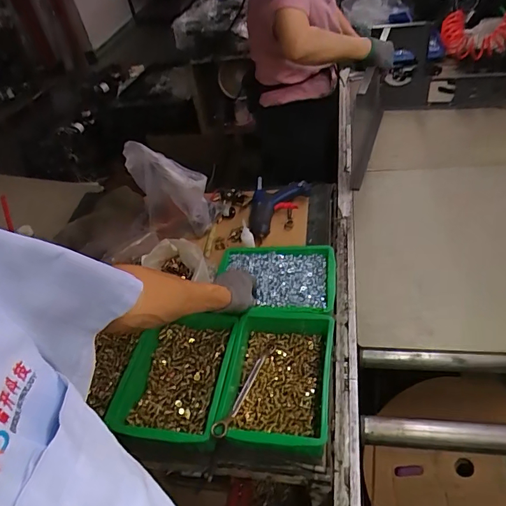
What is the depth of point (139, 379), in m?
0.742
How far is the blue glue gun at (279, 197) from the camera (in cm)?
108.7
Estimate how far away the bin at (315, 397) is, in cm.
75.1
